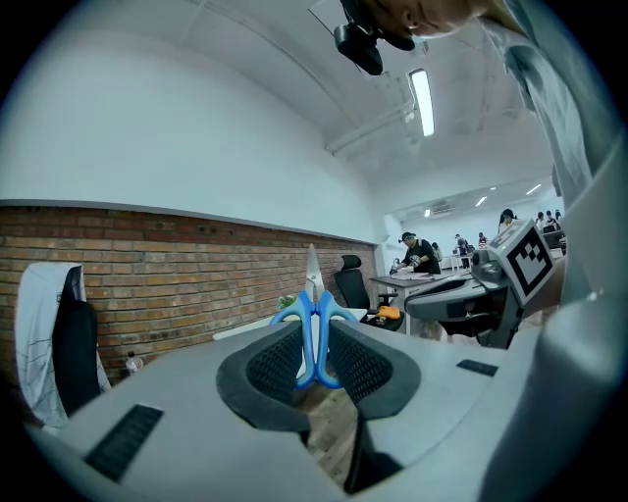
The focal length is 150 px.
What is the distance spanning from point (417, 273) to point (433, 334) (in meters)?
1.023

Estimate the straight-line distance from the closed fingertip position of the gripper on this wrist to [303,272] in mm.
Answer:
1354

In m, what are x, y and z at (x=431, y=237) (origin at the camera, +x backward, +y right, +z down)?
(-4.739, 4.362, -0.388)

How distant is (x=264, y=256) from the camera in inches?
44.98

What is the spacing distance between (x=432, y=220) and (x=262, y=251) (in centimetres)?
620.4

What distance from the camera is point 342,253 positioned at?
2.123 m

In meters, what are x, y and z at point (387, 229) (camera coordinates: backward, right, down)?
(-3.114, 1.607, -0.408)

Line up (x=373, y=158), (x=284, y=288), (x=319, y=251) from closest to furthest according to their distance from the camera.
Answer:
(x=284, y=288) → (x=319, y=251) → (x=373, y=158)

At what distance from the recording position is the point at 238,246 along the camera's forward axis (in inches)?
38.92

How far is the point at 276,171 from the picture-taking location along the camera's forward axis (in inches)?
46.58

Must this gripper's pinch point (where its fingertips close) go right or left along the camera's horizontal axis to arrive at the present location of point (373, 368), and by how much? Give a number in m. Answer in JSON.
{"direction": "right", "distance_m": 0.021}

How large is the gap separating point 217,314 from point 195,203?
2.234 feet

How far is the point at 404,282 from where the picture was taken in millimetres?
1703

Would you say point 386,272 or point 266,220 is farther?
point 386,272

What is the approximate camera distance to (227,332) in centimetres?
75.7

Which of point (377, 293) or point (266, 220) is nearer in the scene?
point (266, 220)

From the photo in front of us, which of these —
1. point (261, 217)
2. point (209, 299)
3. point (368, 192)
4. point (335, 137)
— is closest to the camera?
point (209, 299)

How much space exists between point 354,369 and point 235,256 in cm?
105.7

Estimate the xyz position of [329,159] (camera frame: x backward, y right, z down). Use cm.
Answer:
(-203.9, 20.8, -134.9)

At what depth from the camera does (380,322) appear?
1425 millimetres

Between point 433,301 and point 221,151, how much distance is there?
1.245 m

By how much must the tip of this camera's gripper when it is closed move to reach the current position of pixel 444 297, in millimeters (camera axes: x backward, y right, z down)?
(-24, 140, 4)

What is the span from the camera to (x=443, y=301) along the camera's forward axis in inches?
5.20

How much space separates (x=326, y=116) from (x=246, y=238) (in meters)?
2.190

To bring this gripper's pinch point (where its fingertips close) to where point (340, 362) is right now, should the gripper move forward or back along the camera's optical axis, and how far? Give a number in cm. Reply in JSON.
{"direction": "back", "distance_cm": 2.4}

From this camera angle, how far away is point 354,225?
226.1 centimetres

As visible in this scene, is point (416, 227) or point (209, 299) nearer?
point (209, 299)
